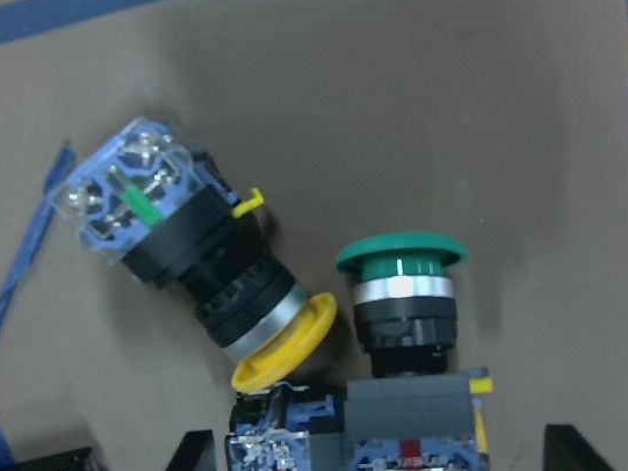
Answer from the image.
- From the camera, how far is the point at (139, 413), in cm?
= 18.4
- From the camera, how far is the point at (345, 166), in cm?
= 17.0
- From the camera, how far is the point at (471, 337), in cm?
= 18.6
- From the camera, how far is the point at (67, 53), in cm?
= 15.8
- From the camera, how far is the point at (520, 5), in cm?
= 16.3
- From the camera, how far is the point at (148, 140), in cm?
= 13.9
